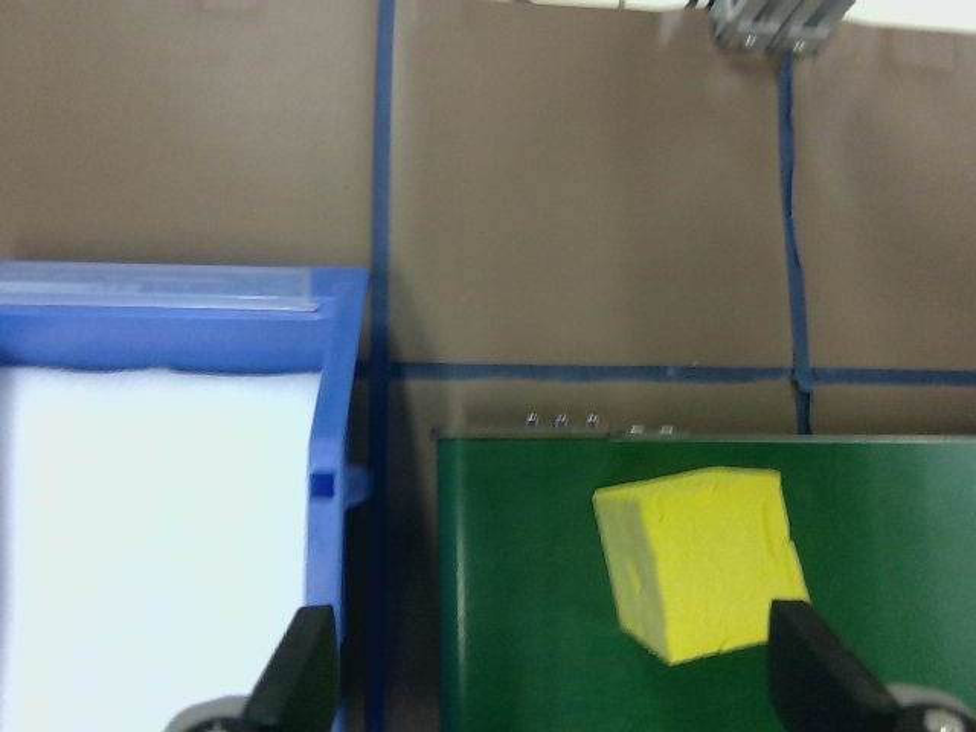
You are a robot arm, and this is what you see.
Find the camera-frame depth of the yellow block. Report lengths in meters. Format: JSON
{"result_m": 0.287}
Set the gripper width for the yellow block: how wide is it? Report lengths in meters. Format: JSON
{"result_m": 0.079}
